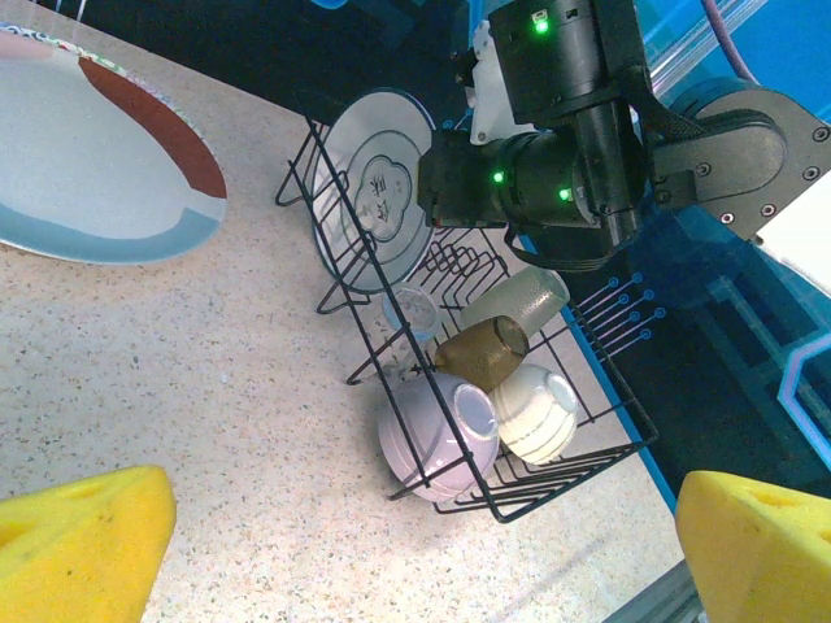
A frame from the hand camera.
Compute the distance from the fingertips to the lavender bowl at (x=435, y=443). ~12.6 inches
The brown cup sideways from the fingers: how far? 2.2 inches to the right
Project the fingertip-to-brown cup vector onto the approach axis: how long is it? ~14.4 inches
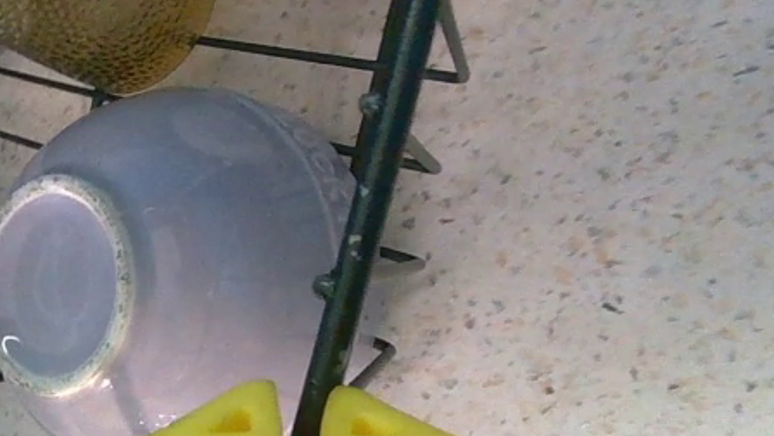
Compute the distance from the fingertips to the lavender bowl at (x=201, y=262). ~2.5 inches
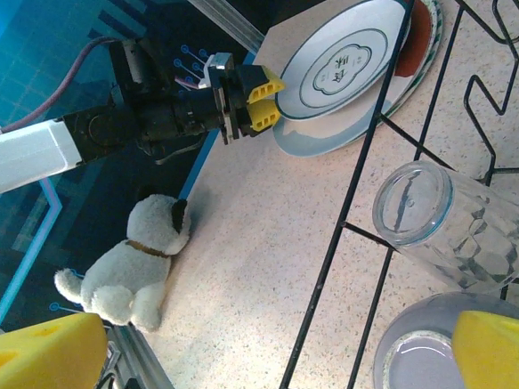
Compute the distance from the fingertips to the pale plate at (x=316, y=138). ~15.4 inches
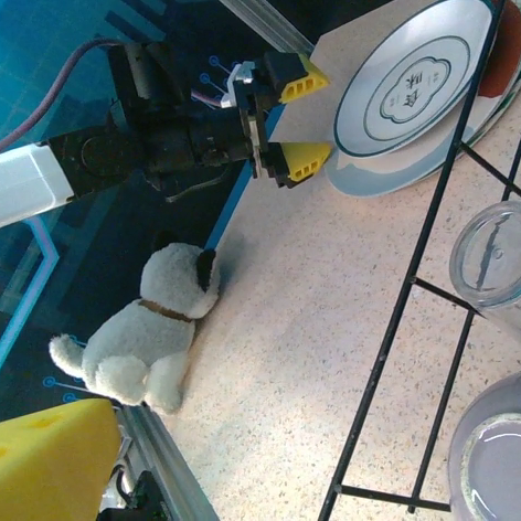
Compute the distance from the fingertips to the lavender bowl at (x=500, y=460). ~4.9 inches
